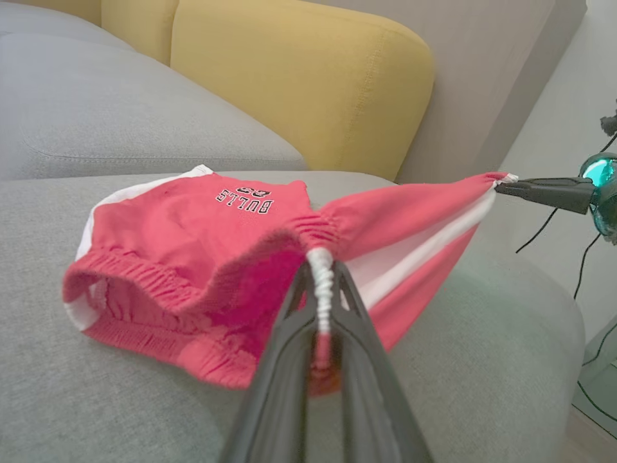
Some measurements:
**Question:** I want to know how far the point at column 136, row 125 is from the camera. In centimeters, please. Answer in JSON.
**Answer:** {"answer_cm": 56.3}

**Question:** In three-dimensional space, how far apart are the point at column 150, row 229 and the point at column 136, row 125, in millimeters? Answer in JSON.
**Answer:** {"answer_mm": 419}

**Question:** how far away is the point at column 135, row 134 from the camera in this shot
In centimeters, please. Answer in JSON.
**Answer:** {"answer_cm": 54.4}

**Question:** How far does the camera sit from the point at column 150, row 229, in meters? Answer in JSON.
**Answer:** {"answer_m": 0.234}

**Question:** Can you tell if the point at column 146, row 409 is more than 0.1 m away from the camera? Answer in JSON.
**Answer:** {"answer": true}

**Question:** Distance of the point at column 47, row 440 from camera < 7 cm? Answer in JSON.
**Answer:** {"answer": false}

